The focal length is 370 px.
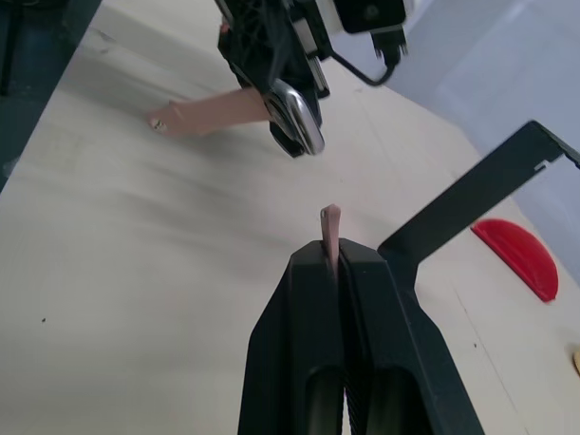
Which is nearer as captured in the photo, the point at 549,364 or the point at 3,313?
the point at 3,313

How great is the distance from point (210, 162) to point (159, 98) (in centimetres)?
7.6

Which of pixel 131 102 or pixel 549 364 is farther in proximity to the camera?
pixel 549 364

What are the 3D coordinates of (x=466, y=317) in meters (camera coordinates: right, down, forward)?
(0.172, 0.098, 0.363)

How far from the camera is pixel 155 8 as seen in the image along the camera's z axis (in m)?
0.41

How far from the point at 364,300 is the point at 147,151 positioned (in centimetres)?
24.4

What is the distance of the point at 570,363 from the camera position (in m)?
0.42

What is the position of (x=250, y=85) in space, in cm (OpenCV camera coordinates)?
(-2.0, -6.5, 18.4)

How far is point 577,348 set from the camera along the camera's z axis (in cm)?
46.0

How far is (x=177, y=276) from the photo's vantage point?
0.718 feet

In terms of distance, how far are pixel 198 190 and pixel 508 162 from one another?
0.724ft

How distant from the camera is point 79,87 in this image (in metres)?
0.27

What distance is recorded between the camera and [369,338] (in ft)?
0.20

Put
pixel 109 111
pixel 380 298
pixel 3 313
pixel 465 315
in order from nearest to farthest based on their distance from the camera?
pixel 380 298, pixel 3 313, pixel 109 111, pixel 465 315

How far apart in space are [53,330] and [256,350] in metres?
0.15

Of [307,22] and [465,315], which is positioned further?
[465,315]

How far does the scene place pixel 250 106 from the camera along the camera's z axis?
195 millimetres

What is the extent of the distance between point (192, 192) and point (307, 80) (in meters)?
0.12

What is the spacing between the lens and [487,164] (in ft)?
0.86

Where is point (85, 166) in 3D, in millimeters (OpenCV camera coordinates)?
(-129, -32, 234)

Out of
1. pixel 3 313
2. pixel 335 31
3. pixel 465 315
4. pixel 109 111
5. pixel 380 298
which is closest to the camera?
pixel 380 298

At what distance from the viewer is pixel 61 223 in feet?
0.66

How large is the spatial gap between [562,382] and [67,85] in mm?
532
